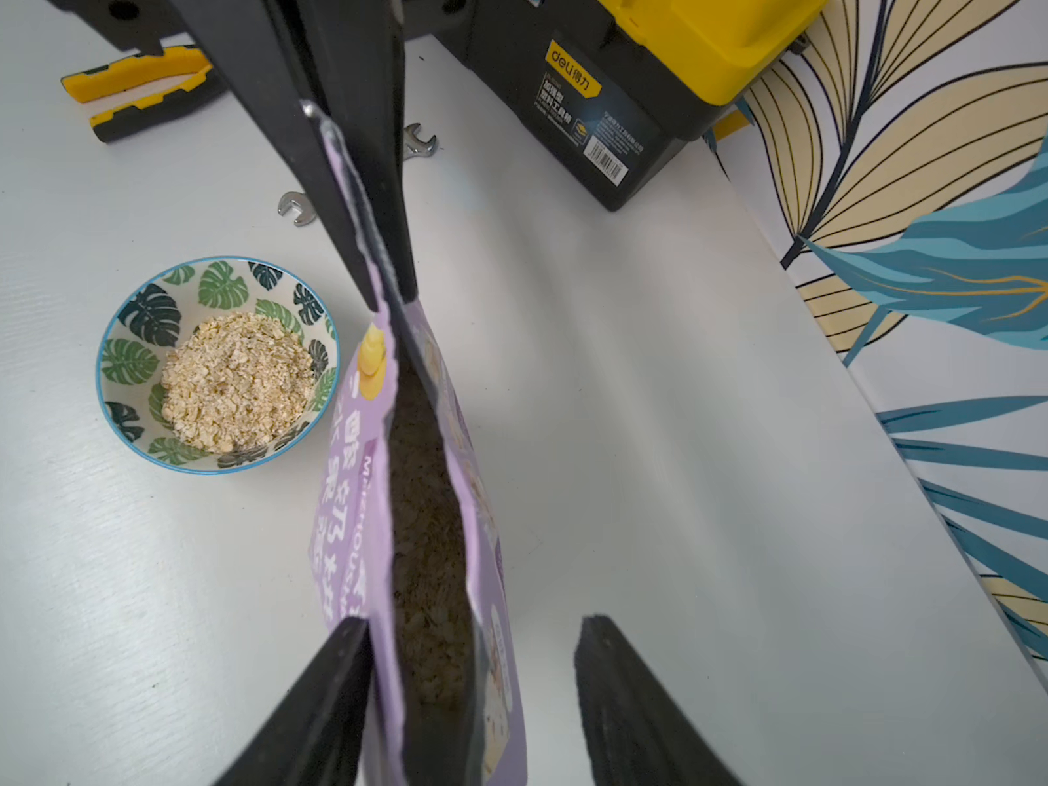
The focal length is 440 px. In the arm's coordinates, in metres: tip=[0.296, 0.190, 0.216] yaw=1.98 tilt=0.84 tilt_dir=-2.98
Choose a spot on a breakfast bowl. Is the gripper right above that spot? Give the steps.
Breakfast bowl: at (141, 319)
Spot straight below the gripper: (392, 580)
Offset right in the picture: about -0.154 m
Offset up in the picture: about 0.129 m
Picture right, in the arm's axes = (cos(yaw), sin(yaw)) = (cos(1.98), sin(1.98)) = (-0.398, 0.917)
Picture up, in the arm's axes = (-sin(yaw), cos(yaw)) = (-0.917, -0.398)
Move = offset right * picture right + offset up * picture up = -0.154 * (-0.398, 0.917) + 0.129 * (-0.917, -0.398) = (-0.057, -0.193) m
Goal = tip + move = (0.296, 0.190) + (-0.057, -0.193) = (0.239, -0.003) m
Distance to move = sqrt((-0.057)^2 + (-0.193)^2) = 0.201 m
Lined up (within 0.02 m)? 0.201 >= 0.02, so no
